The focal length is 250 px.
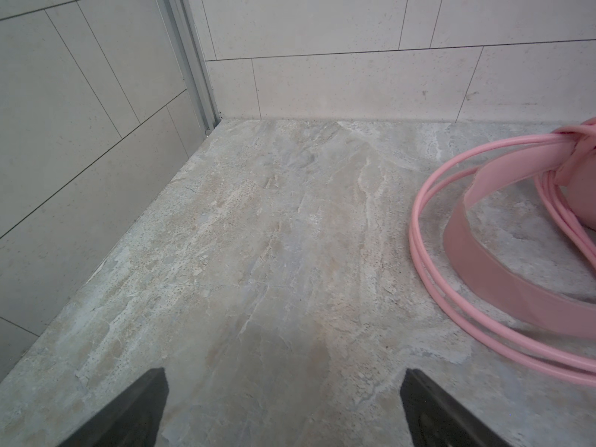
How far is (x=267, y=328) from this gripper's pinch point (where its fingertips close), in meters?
0.10

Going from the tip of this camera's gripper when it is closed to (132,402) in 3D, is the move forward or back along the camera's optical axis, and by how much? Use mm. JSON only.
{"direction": "back", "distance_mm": 21}

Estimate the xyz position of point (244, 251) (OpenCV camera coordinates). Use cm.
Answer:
(-5.2, 2.6, 23.3)

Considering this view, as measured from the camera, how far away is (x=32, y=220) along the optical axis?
229 millimetres

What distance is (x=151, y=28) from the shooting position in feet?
1.15

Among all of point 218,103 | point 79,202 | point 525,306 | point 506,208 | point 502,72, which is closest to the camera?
point 525,306

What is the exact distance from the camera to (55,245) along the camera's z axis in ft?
0.81

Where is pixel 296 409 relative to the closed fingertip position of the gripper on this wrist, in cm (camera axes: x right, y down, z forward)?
(0.5, 5.0, 5.6)

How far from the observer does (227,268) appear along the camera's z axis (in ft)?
0.72

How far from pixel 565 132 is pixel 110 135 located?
0.45m

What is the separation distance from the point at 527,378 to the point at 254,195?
0.849 feet

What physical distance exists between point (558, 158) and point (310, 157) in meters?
0.23

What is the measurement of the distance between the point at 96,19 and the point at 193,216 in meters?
0.23

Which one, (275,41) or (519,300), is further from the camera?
(275,41)

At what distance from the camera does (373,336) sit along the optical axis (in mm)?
174

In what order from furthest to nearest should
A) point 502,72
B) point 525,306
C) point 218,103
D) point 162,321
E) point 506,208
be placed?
point 218,103
point 502,72
point 506,208
point 162,321
point 525,306

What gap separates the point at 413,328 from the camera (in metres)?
0.18

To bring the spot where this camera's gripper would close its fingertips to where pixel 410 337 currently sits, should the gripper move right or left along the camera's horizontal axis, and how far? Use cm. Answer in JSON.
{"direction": "right", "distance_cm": 8.3}

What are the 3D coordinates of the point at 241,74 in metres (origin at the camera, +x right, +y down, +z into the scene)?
(-0.094, -0.228, 0.420)

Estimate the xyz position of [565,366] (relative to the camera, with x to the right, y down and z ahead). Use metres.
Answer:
(0.160, 0.080, 0.156)

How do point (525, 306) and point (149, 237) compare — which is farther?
point (149, 237)

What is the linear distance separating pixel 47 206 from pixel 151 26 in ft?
0.87

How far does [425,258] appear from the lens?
7.06 inches

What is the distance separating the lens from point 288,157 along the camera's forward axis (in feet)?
1.10

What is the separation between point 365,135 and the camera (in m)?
0.35

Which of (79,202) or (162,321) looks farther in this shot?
(79,202)

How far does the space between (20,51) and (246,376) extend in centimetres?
32.7
